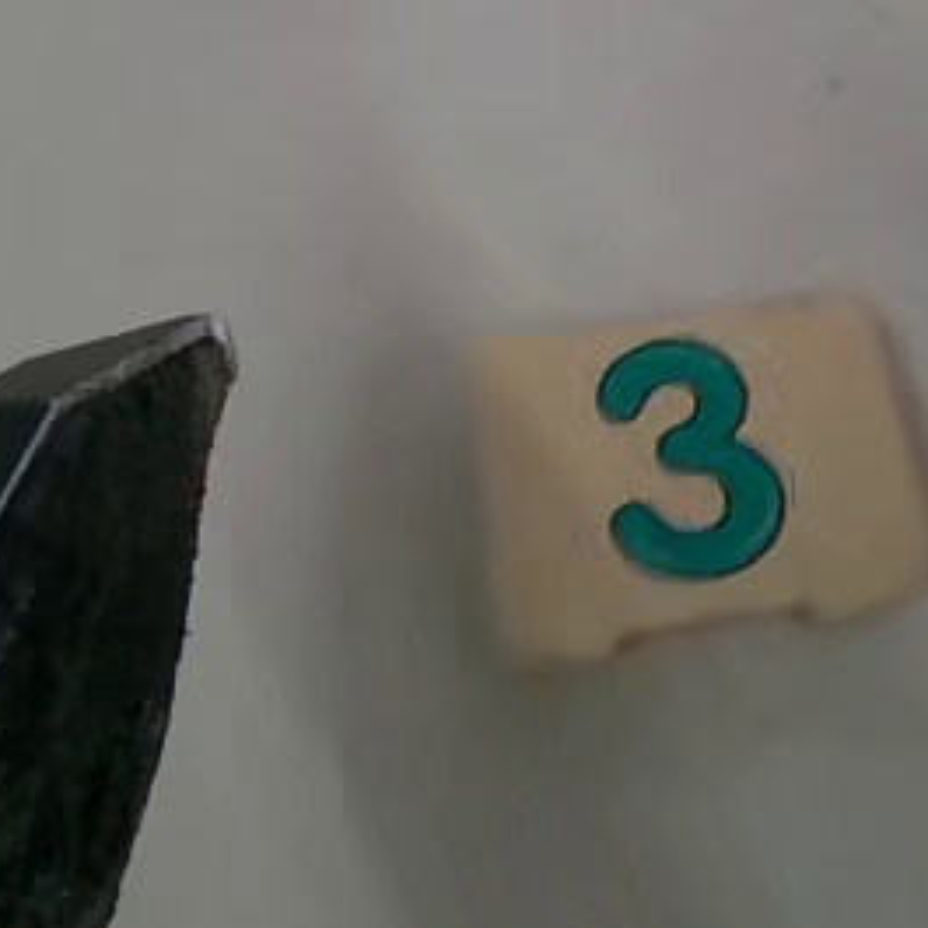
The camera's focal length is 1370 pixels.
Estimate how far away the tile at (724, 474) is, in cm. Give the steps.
Real size ≈ 3.7 cm
Edge pixels: (488, 505), (915, 450)
Apparent size = √((915 − 488)² + (505 − 450)²) = 431 px
Depth = focal length × real size / apparent size = 1370 × 3.7 / 431 = 11.8 cm
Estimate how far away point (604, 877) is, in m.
0.104
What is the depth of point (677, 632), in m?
0.110
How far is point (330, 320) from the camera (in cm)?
12.5
